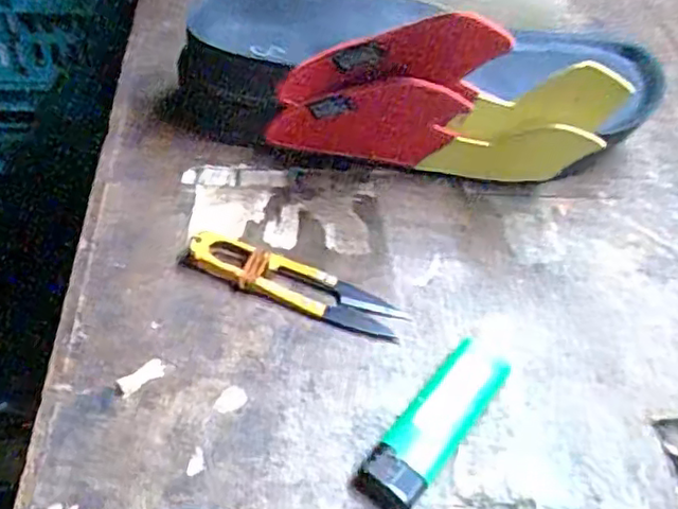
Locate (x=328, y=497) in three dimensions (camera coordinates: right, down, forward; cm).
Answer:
(-0.4, 8.9, 24.9)

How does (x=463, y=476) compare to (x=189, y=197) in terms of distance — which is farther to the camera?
(x=189, y=197)

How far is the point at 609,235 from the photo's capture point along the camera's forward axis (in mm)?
356

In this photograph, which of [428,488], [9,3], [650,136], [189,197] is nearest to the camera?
[428,488]

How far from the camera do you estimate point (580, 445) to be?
0.908ft

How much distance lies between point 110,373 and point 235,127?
0.155 metres

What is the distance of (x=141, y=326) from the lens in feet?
0.944

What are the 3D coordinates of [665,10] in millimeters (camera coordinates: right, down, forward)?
(228, -172, 505)

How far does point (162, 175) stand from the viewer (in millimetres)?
353

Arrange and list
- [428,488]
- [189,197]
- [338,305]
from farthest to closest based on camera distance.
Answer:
[189,197] → [338,305] → [428,488]

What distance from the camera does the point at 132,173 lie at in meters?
0.351

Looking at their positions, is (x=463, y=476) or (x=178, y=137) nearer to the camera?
(x=463, y=476)

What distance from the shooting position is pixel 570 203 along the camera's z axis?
0.369 metres

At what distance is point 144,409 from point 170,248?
0.085 meters

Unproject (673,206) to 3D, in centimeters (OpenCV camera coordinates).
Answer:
(17.5, -2.5, 37.9)

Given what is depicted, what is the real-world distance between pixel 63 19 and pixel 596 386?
609mm

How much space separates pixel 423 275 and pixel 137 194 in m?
0.148

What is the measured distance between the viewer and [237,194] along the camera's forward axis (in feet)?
1.140

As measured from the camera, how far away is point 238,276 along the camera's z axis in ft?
0.997

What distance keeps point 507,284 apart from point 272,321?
114 mm

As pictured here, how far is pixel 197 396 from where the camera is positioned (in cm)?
26.9

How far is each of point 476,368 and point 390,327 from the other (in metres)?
0.042

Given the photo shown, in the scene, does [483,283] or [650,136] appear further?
[650,136]
